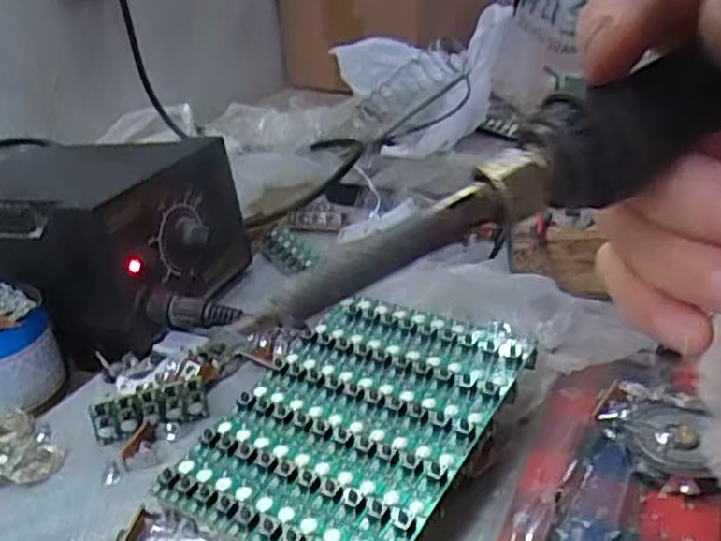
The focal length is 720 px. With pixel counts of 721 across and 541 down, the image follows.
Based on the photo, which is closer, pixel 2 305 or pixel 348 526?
pixel 348 526

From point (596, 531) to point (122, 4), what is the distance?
510 millimetres

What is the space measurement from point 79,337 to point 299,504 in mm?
164

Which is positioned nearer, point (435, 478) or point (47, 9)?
point (435, 478)

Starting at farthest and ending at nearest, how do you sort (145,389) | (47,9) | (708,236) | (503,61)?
(503,61), (47,9), (145,389), (708,236)

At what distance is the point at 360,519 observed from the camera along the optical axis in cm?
23.2

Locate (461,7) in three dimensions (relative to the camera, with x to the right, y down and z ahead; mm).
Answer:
(110, -285, 784)

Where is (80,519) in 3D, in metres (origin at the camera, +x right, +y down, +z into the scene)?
(-0.103, 0.092, 0.262)

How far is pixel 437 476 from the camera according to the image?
242mm

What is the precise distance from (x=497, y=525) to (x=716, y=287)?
0.14 m

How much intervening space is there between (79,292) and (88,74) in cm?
31.3

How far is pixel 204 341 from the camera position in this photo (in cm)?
35.1

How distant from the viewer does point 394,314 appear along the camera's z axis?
317 mm

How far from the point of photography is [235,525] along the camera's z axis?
23.6 centimetres

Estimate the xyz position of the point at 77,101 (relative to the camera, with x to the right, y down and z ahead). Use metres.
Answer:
(-0.232, -0.138, 0.579)

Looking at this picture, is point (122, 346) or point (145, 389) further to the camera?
point (122, 346)

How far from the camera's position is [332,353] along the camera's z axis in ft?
0.99

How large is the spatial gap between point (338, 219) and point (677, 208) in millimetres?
342

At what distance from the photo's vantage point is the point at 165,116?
59.7 cm

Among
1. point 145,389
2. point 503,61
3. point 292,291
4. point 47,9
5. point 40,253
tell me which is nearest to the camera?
point 145,389

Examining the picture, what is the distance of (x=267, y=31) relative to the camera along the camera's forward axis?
849 millimetres

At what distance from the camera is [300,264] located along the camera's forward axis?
1.371 ft
